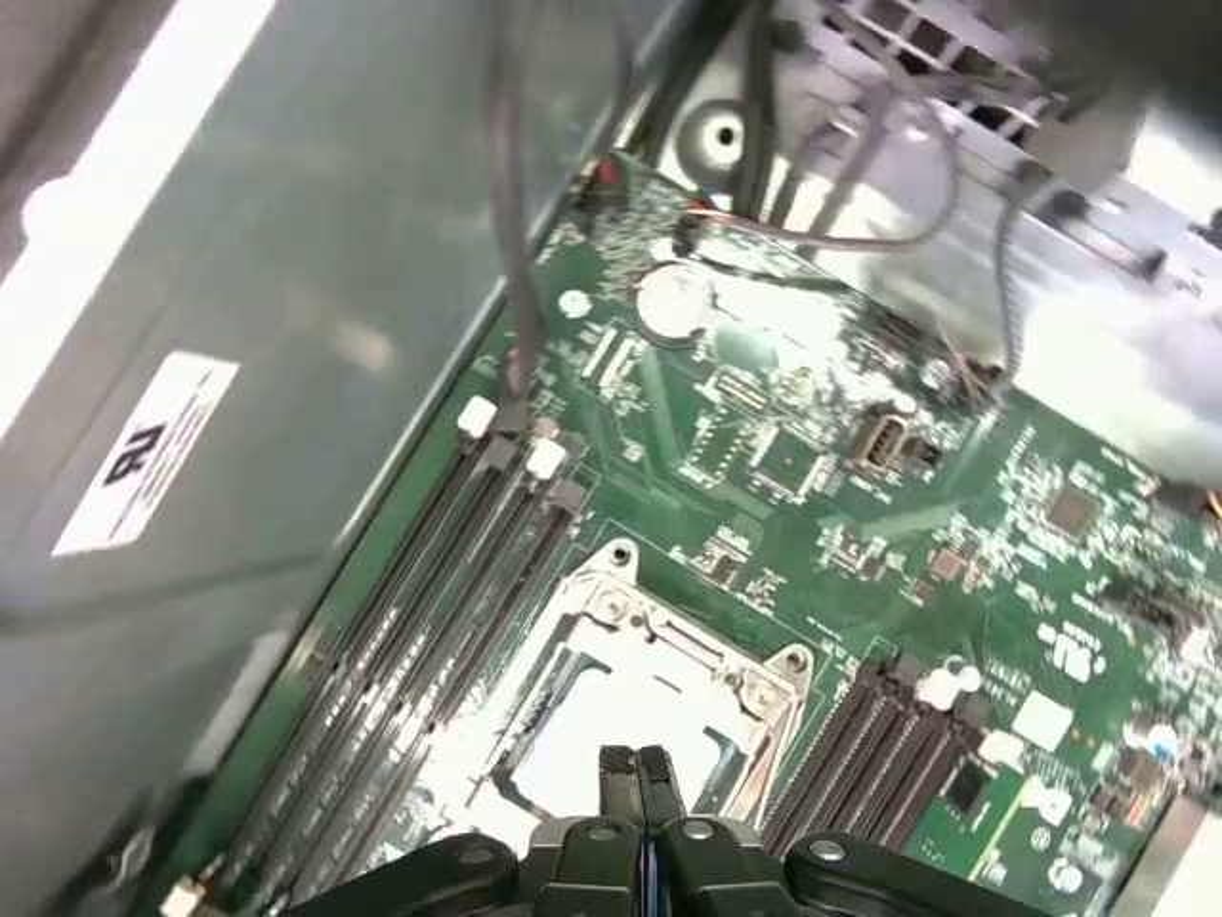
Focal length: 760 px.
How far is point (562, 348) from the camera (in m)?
0.207
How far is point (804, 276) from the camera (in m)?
0.208
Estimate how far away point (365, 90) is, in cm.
9.9
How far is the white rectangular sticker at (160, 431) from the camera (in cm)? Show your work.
Physical size ~ 3.0 cm
Edges: (90, 552), (205, 355)
Apparent size = sqrt((205 - 90)**2 + (552 - 355)**2) = 228 px
Distance = focal length * physical size / apparent size = 760 * 3.0 / 228 = 10.0 cm
